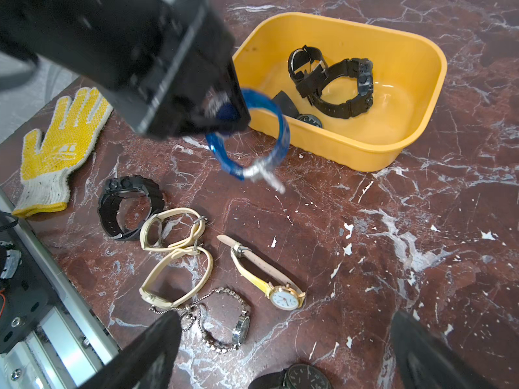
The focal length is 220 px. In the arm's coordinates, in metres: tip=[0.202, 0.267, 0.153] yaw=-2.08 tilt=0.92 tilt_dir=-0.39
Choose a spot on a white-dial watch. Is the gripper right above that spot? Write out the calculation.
White-dial watch: at (285, 298)
Where the gripper would land: (307, 314)
Gap right in the image ≈ -0.019 m
Gap up in the image ≈ 0.013 m
Image right, in the arm's axes = (cos(yaw), sin(yaw)) = (cos(-2.08), sin(-2.08)) = (-0.487, -0.873)
Image up, in the arm's axes = (-sin(yaw), cos(yaw)) = (0.873, -0.487)
Move = gap right × image right + gap up × image up = -0.019 × (-0.487, -0.873) + 0.013 × (0.873, -0.487) = (0.021, 0.010) m
Goal = tip + move = (0.202, 0.267) + (0.021, 0.010) = (0.223, 0.277) m
Length of the move = √(0.021² + 0.010²) = 0.023 m
Lined up (within 0.02 m)? 0.023 ≥ 0.02, so no
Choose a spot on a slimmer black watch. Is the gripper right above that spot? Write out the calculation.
Slimmer black watch: at (305, 64)
Where the gripper would land: (307, 314)
Gap right in the image ≈ 0.013 m
Gap up in the image ≈ 0.322 m
Image right, in the arm's axes = (cos(yaw), sin(yaw)) = (cos(-2.08), sin(-2.08)) = (-0.487, -0.873)
Image up, in the arm's axes = (-sin(yaw), cos(yaw)) = (0.873, -0.487)
Move = gap right × image right + gap up × image up = 0.013 × (-0.487, -0.873) + 0.322 × (0.873, -0.487) = (0.275, -0.168) m
Goal = tip + move = (0.202, 0.267) + (0.275, -0.168) = (0.477, 0.099) m
Length of the move = √(0.275² + (-0.168)²) = 0.322 m
Lined up (within 0.02 m)? 0.322 ≥ 0.02, so no
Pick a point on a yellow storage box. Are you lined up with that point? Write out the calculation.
Yellow storage box: at (350, 159)
Where the gripper would land: (307, 314)
Gap right in the image ≈ 0.058 m
Gap up in the image ≈ 0.148 m
Image right, in the arm's axes = (cos(yaw), sin(yaw)) = (cos(-2.08), sin(-2.08)) = (-0.487, -0.873)
Image up, in the arm's axes = (-sin(yaw), cos(yaw)) = (0.873, -0.487)
Move = gap right × image right + gap up × image up = 0.058 × (-0.487, -0.873) + 0.148 × (0.873, -0.487) = (0.101, -0.123) m
Goal = tip + move = (0.202, 0.267) + (0.101, -0.123) = (0.303, 0.144) m
Length of the move = √(0.101² + (-0.123)²) = 0.159 m
Lined up (within 0.02 m)? 0.159 ≥ 0.02, so no
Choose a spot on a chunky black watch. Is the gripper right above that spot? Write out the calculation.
Chunky black watch: at (347, 88)
Where the gripper would land: (307, 314)
Gap right in the image ≈ 0.072 m
Gap up in the image ≈ 0.277 m
Image right, in the arm's axes = (cos(yaw), sin(yaw)) = (cos(-2.08), sin(-2.08)) = (-0.487, -0.873)
Image up, in the arm's axes = (-sin(yaw), cos(yaw)) = (0.873, -0.487)
Move = gap right × image right + gap up × image up = 0.072 × (-0.487, -0.873) + 0.277 × (0.873, -0.487) = (0.207, -0.198) m
Goal = tip + move = (0.202, 0.267) + (0.207, -0.198) = (0.409, 0.069) m
Length of the move = √(0.207² + (-0.198)²) = 0.286 m
Lined up (within 0.02 m)? 0.286 ≥ 0.02, so no
